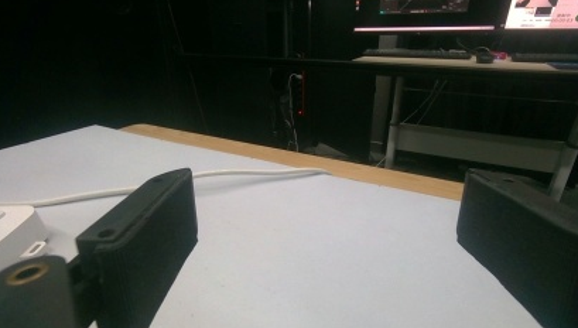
- In terms of distance to the camera, which is greater: pixel <255, 120> or pixel <471, 215>?
- pixel <255, 120>
- Pixel <221, 212> is how far from pixel <471, 215>? No need to be exact.
- 0.3 meters
- How far off is pixel <199, 96> from whoever took this picture? No need to be exact.
- 1.7 meters
